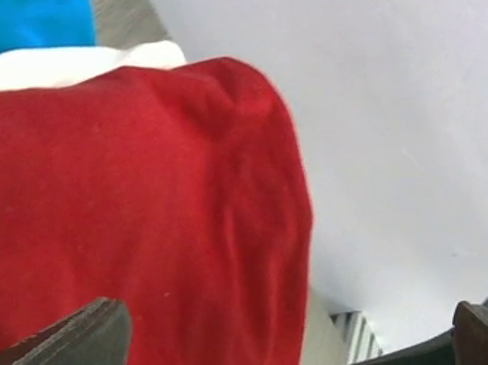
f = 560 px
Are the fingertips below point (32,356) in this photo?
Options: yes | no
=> no
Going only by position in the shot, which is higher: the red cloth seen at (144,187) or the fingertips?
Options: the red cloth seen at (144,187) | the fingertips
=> the red cloth seen at (144,187)
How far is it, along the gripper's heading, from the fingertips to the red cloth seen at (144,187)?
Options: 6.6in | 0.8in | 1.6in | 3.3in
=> 3.3in
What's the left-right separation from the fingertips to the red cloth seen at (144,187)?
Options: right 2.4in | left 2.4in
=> left 2.4in
